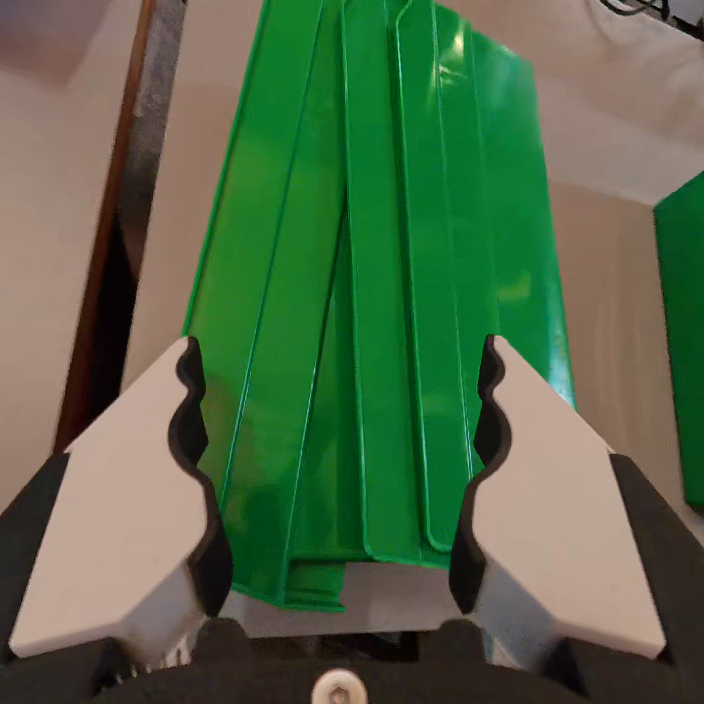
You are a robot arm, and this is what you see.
Query: From this vantage point, how far off is the surface at (89,293)?
Result: 0.247 m
Query: The surface at (499,14) is how far from the camera?
Result: 0.432 m
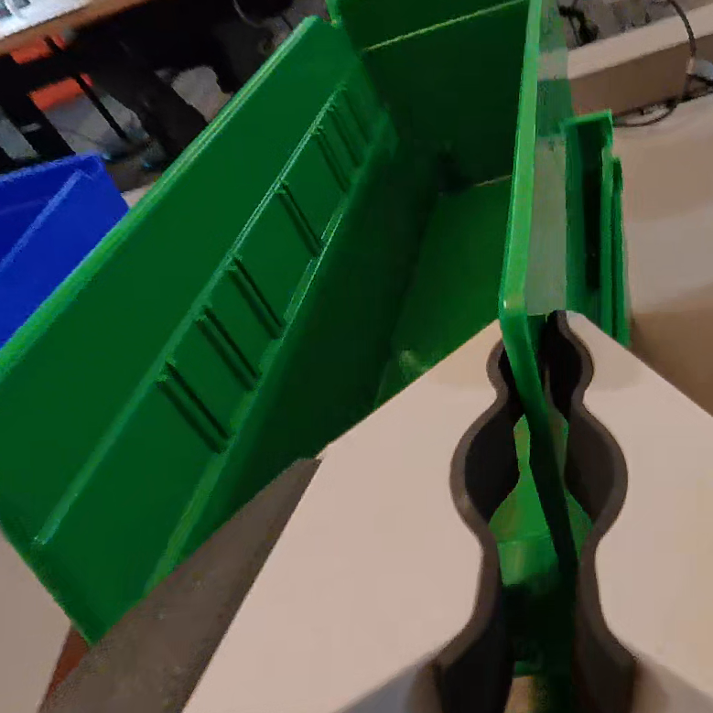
Query: From this vantage point, how far off is the surface at (447,176)?
Result: 0.374 m
Query: The surface at (450,668) is how far from the camera?
Result: 0.068 m
